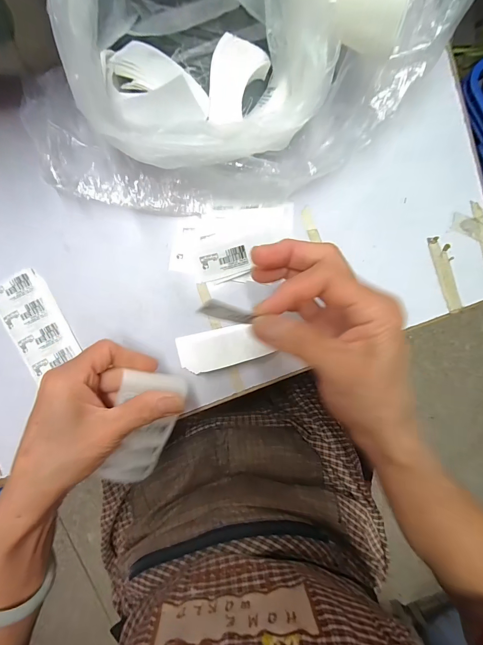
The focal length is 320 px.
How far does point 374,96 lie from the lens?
279 millimetres

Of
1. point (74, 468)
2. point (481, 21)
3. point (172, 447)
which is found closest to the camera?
point (74, 468)

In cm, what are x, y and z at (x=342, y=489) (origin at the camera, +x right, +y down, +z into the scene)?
(11.9, 20.1, 37.5)

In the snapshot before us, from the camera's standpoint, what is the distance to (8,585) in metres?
0.198

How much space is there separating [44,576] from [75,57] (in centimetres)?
35.8

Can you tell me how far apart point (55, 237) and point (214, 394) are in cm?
21.3

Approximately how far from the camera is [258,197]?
0.303 meters

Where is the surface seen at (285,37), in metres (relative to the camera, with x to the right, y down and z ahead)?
(0.027, -0.192, 0.233)

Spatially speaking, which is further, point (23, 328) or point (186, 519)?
point (186, 519)

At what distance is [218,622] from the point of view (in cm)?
20.7

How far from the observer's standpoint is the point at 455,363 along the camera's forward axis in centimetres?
115.0

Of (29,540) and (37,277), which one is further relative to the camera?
(37,277)

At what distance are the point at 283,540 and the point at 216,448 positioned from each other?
12.7cm

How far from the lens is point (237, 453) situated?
383mm

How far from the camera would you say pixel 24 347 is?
285 mm

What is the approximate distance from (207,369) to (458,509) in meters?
0.215

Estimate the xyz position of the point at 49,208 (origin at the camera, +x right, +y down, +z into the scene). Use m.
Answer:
(-0.181, -0.105, 0.291)

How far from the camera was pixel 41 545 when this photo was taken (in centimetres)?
20.9

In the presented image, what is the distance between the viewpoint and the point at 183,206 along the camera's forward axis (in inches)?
11.47

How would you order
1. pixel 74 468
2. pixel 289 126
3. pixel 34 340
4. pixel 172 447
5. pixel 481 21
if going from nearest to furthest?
pixel 74 468, pixel 289 126, pixel 34 340, pixel 172 447, pixel 481 21

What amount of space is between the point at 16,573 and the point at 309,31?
0.412 meters

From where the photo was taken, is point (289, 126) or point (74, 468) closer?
point (74, 468)

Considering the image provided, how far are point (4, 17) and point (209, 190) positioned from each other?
162 mm
